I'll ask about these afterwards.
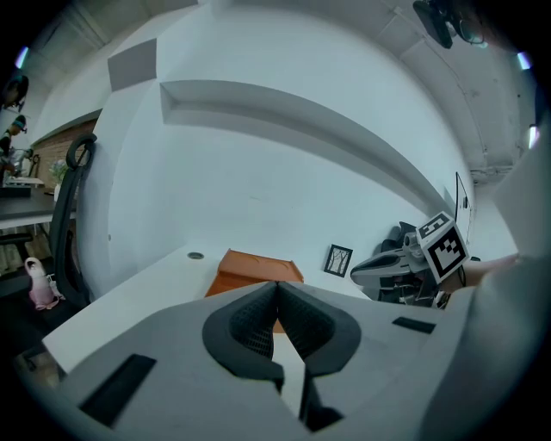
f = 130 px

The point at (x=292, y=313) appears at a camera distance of 8.3 centimeters.
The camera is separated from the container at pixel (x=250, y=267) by 39.1 centimeters.
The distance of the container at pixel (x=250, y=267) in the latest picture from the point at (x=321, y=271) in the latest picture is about 45.2 centimeters.
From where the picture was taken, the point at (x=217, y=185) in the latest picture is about 56.6 centimeters away.
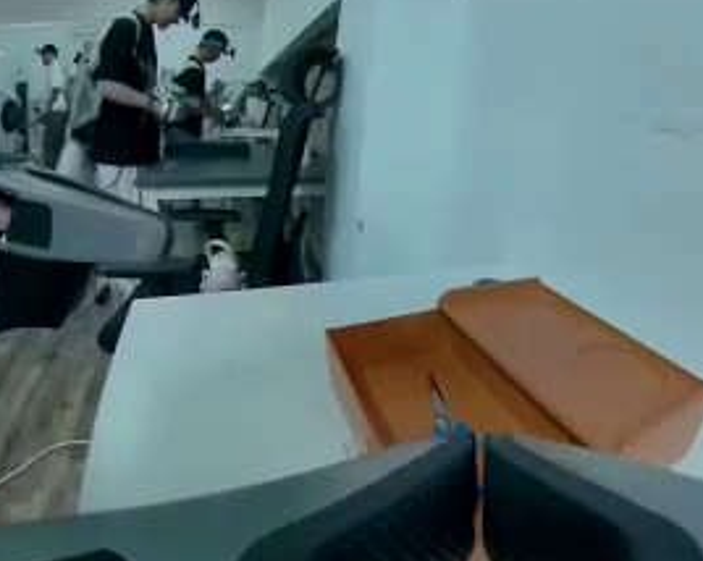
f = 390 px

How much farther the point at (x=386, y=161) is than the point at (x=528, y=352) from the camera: 57.8 centimeters.
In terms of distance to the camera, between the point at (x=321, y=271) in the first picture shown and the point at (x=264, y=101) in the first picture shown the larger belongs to the point at (x=321, y=271) in the first picture shown.
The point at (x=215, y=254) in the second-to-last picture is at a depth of 57.2 centimeters.
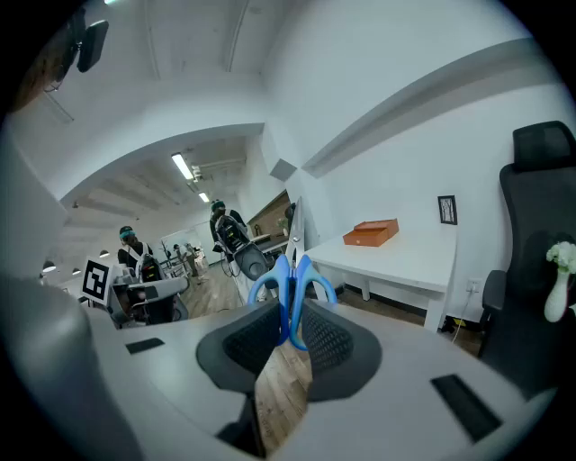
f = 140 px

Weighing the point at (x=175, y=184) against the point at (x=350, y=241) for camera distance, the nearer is the point at (x=350, y=241).
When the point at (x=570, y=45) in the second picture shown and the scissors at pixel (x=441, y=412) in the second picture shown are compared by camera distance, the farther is the point at (x=570, y=45) in the second picture shown.
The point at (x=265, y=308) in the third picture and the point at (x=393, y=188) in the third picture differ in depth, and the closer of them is the point at (x=265, y=308) in the third picture.
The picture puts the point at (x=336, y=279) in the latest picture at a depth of 156.9 centimeters.
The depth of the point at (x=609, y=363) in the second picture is 30.5 centimeters.
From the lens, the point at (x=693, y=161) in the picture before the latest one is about 33.8 centimeters away.
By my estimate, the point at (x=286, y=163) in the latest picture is 136.0 centimeters from the camera.
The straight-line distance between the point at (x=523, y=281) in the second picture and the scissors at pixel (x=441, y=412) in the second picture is 19.0 centimeters.
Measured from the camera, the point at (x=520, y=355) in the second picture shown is 33.2 centimeters away.
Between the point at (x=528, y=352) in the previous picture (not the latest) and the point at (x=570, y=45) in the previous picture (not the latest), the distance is 50.5 centimeters.
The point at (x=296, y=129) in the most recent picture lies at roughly 120.0 centimeters from the camera.
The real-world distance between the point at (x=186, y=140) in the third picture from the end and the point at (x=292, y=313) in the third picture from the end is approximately 78.5 centimeters.
